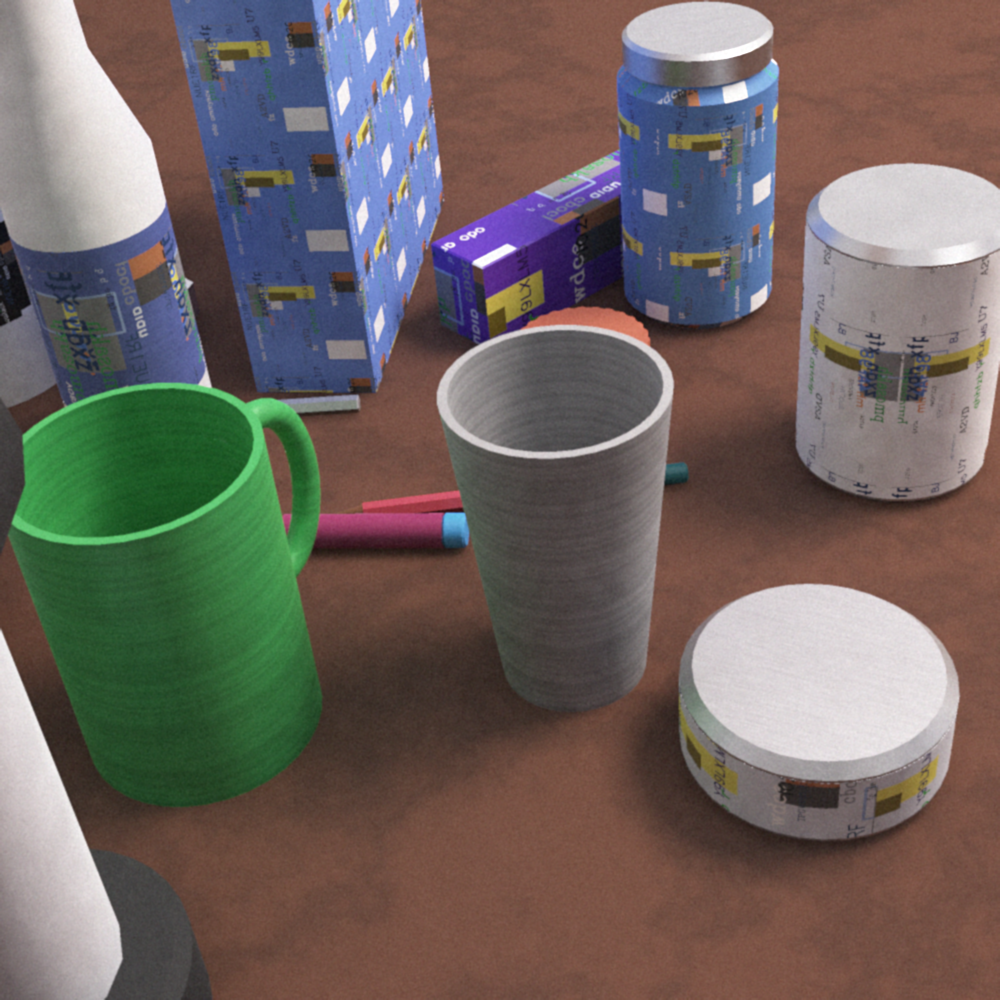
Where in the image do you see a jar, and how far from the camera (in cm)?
[697, 162], 62.3 cm

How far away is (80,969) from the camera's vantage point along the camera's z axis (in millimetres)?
373

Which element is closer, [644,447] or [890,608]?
[644,447]

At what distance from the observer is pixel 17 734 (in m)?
0.334

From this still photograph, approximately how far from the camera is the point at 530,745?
48.8 centimetres

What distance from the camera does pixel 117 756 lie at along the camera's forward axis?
471 mm

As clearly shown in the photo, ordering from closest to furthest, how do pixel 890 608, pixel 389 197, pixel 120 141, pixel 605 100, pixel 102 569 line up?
1. pixel 102 569
2. pixel 890 608
3. pixel 120 141
4. pixel 389 197
5. pixel 605 100

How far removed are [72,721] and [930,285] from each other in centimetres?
33.3

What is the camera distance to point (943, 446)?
21.65 inches

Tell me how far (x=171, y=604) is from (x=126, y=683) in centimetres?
3.5

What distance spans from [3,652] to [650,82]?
1.282 feet

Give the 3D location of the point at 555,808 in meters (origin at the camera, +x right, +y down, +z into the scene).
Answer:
(0.018, 0.097, 0.466)

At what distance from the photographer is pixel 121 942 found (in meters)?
0.398

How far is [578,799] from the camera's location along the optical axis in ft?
1.535

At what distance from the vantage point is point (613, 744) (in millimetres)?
485

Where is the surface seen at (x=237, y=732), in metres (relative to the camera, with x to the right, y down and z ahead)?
(-0.083, 0.073, 0.466)

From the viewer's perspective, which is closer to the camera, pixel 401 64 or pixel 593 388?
pixel 593 388

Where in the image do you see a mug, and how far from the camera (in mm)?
[180, 597], 428 mm

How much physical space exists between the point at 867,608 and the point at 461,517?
0.533 feet
